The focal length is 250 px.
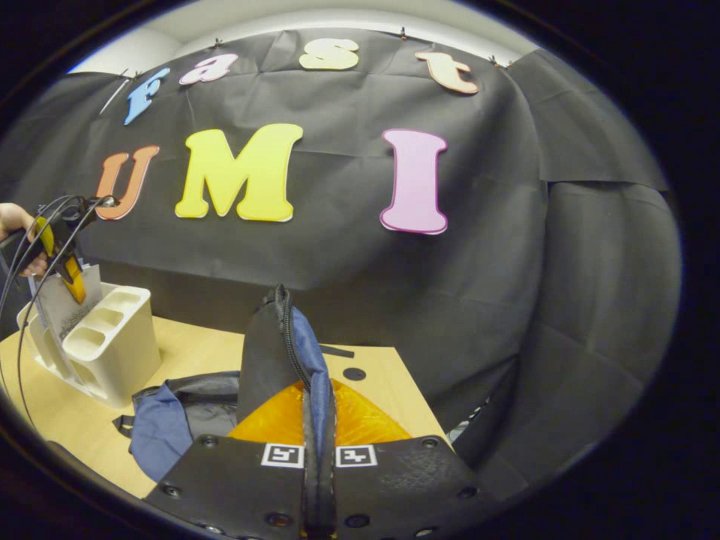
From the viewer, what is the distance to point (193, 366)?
42.2 centimetres

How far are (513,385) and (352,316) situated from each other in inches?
22.63

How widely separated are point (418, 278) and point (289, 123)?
0.565m

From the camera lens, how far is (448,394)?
0.680 meters

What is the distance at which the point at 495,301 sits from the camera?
2.007ft

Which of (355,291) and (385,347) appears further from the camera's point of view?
(385,347)

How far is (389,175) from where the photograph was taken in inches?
21.32

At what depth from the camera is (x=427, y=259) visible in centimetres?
59.2

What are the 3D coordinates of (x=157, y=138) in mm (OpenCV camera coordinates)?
(-623, -535, 491)

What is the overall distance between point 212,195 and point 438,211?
573 mm

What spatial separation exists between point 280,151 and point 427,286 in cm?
53.7

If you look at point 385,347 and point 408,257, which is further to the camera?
point 385,347

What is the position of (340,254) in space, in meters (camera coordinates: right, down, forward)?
(-0.044, -0.042, 0.580)

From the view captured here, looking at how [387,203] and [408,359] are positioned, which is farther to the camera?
[408,359]

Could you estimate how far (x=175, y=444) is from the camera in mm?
177

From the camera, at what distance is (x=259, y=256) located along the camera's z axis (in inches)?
22.76

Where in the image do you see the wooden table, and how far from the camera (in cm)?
[199, 353], 48.1 cm

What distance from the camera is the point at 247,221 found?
1.859 feet
